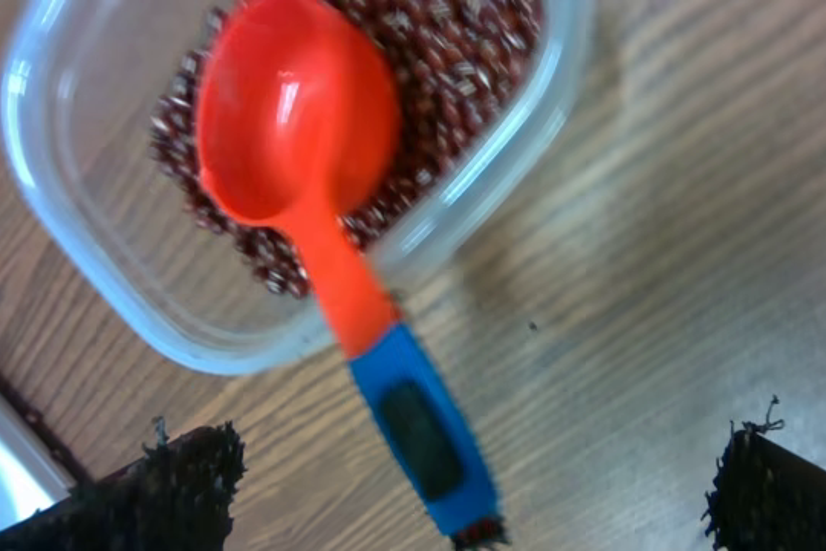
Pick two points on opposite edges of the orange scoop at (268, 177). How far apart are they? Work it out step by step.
Actual span: about 5.2 cm
Edges: (203, 177), (380, 179)
Span in the image = sqrt((380 - 203)^2 + (179 - 177)^2) = 177 px
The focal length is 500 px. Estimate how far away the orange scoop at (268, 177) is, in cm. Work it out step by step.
Distance = focal length * actual span / span in the image = 500 * 5.2 / 177 = 14.7 cm
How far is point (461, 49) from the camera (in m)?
0.151
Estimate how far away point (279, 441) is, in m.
0.236
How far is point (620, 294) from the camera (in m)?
0.185
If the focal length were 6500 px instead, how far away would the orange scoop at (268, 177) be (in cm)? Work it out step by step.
Distance = focal length * actual span / span in the image = 6500 * 5.2 / 177 = 191.0 cm
